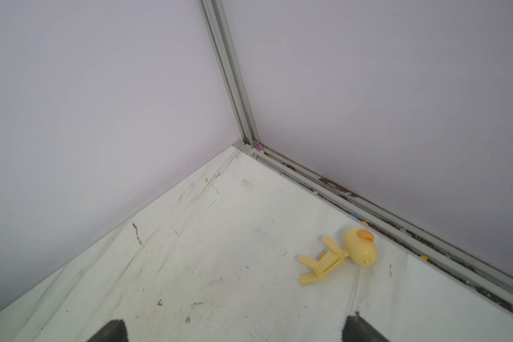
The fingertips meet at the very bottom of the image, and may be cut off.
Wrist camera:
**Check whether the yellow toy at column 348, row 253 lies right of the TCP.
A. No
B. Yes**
B

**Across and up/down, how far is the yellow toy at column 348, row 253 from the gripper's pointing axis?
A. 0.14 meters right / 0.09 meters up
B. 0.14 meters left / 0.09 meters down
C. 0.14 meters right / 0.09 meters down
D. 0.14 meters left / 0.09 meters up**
C

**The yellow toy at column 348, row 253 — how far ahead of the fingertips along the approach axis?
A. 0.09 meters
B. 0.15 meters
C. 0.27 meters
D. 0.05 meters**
B

